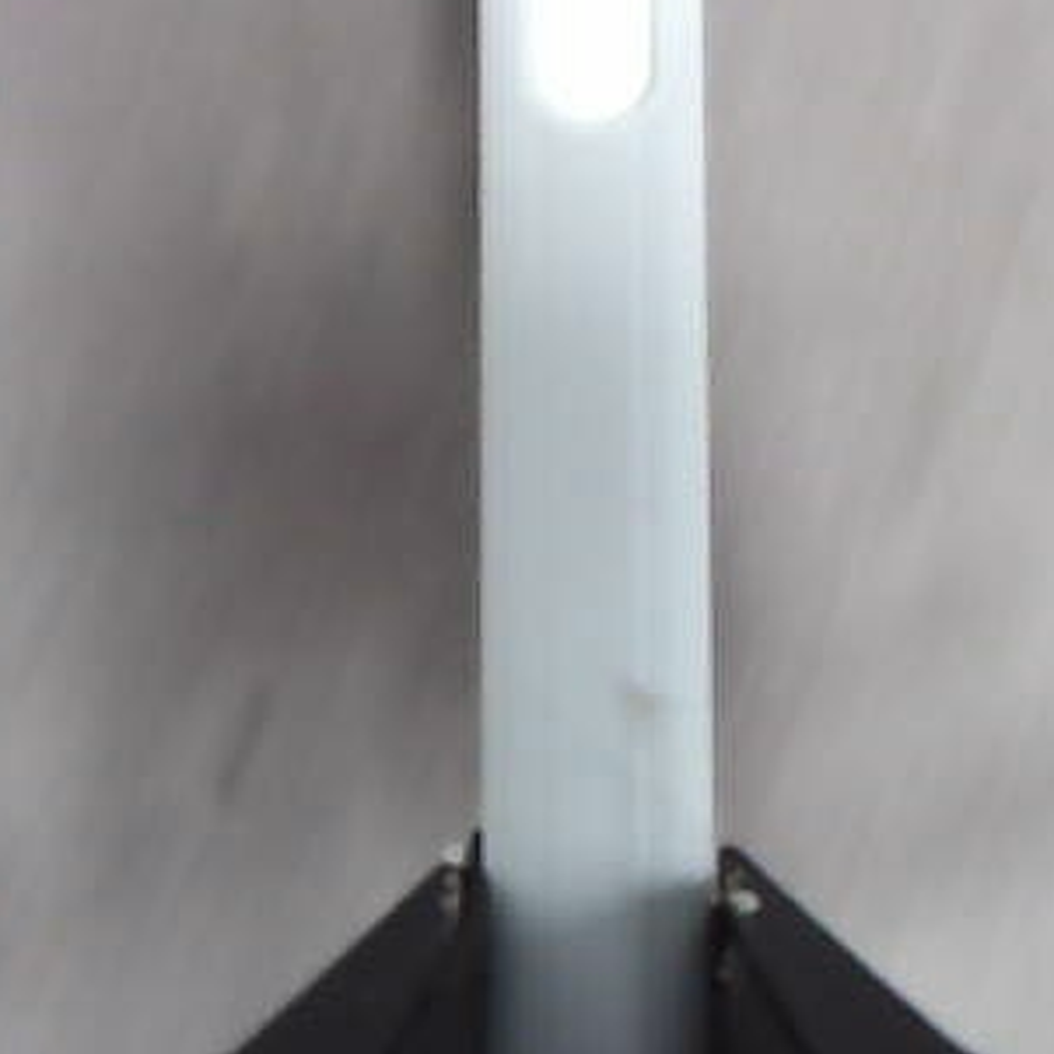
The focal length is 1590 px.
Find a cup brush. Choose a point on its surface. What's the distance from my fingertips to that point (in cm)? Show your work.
Where the fingertips would meet: pixel (596, 904), depth ≈ 13.3 cm
Cup brush: pixel (597, 442), depth ≈ 11.8 cm
Ahead = object depth − fingertip depth = 11.8 − 13.3 = -1.5 cm
Right of the fingertips ≈ 0.0 cm
Down from the fingertips ≈ -3.7 cm
Total distance = √(ahead² + right² + down²) = √((-1.5)² + 0.0² + (-3.7)²) = 4.0 cm
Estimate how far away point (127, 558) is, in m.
0.225
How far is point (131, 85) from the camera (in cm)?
24.3
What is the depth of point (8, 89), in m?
0.240
